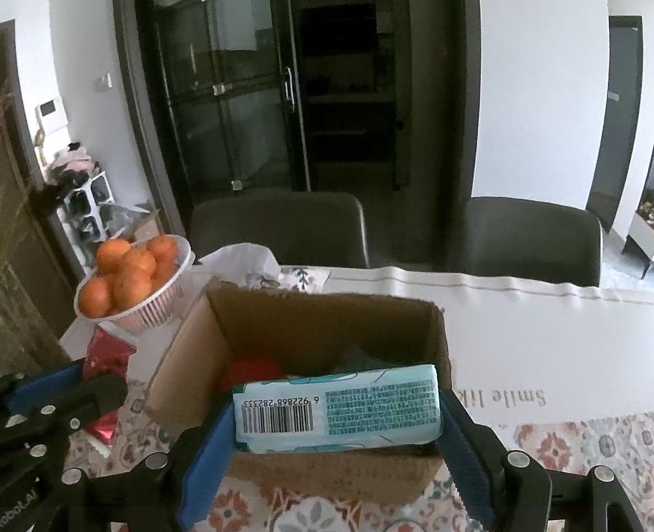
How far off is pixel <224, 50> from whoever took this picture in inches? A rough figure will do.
roughly 46 inches
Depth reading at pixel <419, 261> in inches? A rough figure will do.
roughly 69 inches
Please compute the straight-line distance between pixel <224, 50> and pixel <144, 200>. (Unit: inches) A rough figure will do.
roughly 36 inches
